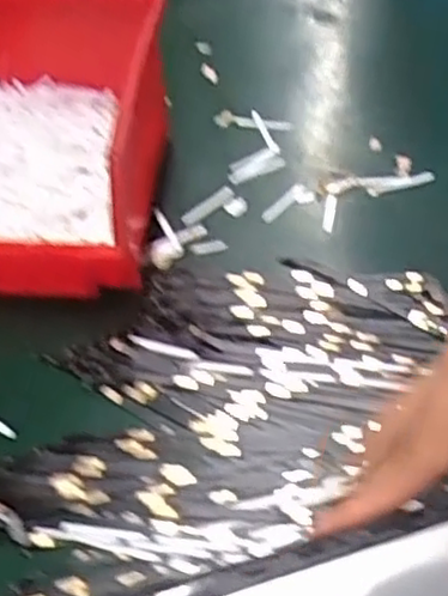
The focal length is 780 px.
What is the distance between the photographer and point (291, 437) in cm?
32.3

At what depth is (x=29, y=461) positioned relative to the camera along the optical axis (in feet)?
1.070

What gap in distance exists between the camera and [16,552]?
30.0cm

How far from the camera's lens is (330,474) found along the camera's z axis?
30.8cm

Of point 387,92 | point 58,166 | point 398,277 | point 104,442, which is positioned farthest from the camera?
point 387,92

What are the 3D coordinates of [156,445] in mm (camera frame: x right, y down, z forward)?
(-28, 61, 327)

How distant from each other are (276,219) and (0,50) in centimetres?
16.2

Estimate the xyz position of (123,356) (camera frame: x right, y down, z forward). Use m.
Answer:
(-0.043, 0.027, 0.357)

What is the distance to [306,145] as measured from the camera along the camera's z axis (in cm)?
44.7

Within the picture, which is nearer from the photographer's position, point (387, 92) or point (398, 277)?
point (398, 277)

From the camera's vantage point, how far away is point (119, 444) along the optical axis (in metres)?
0.328

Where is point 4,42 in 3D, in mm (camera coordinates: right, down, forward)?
(-105, -122, 441)

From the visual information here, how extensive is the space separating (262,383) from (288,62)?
0.759 ft

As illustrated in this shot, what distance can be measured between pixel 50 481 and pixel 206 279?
0.396 ft

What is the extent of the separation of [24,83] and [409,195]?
20.7 centimetres

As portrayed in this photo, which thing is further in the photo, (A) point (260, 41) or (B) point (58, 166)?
(A) point (260, 41)

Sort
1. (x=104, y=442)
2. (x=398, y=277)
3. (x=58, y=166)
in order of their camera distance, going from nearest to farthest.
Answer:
(x=104, y=442), (x=398, y=277), (x=58, y=166)

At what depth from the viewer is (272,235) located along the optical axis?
15.80 inches

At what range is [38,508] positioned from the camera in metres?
0.311

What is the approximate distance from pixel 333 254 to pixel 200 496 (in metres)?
0.143

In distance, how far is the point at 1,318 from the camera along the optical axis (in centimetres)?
37.9

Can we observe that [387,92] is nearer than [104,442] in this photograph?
No

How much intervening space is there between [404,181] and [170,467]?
0.203m
